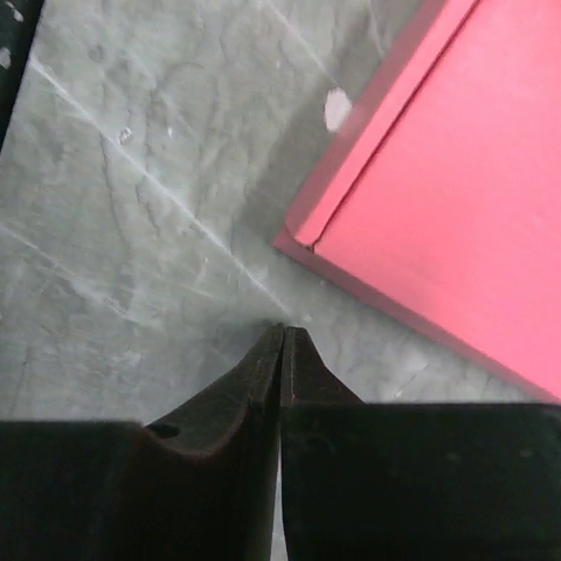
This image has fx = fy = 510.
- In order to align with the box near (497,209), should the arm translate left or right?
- right
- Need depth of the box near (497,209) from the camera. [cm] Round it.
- about 12 centimetres
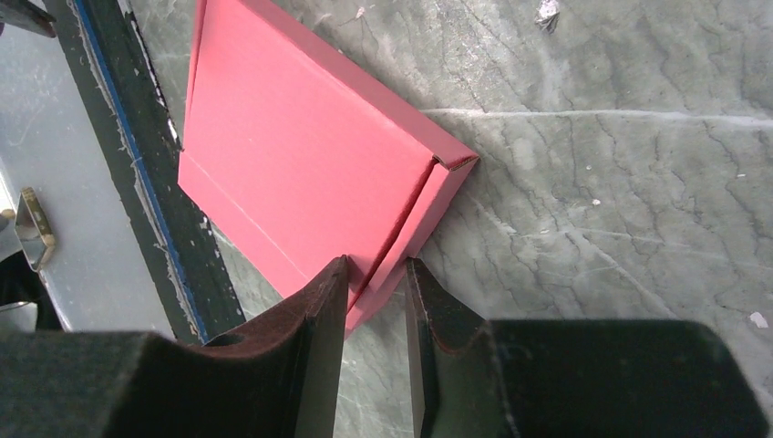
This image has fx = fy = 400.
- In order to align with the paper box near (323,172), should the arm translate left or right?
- left
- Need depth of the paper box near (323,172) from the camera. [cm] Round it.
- about 14 centimetres
